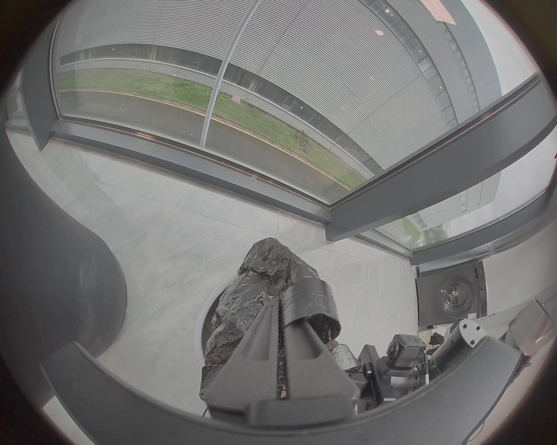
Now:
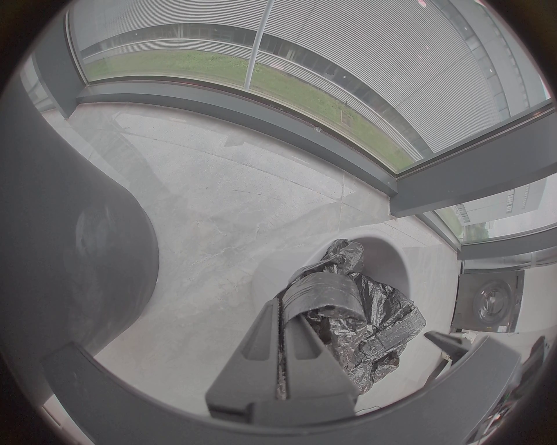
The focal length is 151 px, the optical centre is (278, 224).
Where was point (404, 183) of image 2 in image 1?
[338, 211]
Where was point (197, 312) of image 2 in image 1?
[161, 336]
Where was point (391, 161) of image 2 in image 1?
[324, 194]
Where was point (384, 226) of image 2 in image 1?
[321, 251]
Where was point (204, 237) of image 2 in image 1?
[162, 274]
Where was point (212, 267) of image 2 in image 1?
[169, 298]
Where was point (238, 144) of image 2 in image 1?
[187, 194]
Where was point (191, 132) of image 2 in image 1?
[148, 184]
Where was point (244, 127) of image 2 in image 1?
[192, 179]
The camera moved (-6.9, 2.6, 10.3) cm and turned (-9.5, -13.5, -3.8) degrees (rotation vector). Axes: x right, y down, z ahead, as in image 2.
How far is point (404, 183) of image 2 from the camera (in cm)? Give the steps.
Same point in image 1: (338, 211)
Lens distortion: too large to triangulate
Estimated depth: about 47.7 cm
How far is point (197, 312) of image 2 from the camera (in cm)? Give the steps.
Same point in image 1: (161, 336)
Lens distortion: too large to triangulate
Estimated depth: about 27.5 cm
